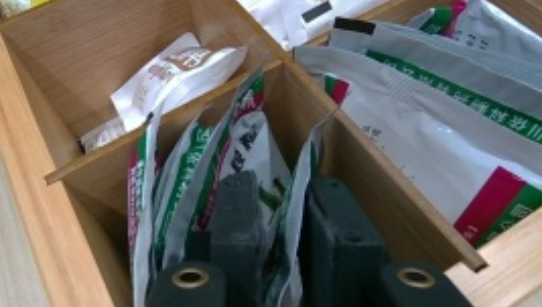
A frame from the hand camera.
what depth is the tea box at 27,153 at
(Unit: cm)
11.2 cm
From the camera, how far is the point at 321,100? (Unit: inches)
4.5 in
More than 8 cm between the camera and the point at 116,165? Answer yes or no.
yes
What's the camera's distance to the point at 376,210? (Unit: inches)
4.5 in
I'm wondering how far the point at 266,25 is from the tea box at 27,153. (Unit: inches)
3.4 in
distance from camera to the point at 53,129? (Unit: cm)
14.3 cm
